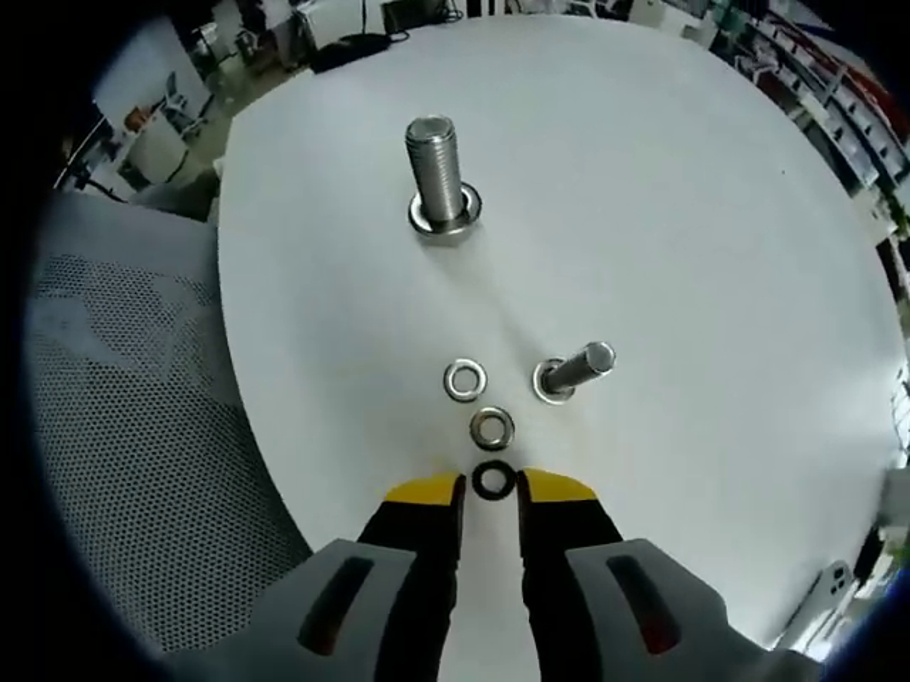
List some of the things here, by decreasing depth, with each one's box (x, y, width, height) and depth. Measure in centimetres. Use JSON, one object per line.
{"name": "silver metal washer", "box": [444, 358, 44, 44], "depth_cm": 13.7}
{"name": "silver metal washer", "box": [532, 358, 44, 47], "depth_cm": 13.5}
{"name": "silver metal washer", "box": [469, 406, 46, 46], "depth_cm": 13.1}
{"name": "silver metal bolt", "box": [532, 342, 84, 63], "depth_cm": 11.6}
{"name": "silver metal bolt", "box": [405, 115, 60, 108], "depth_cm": 9.0}

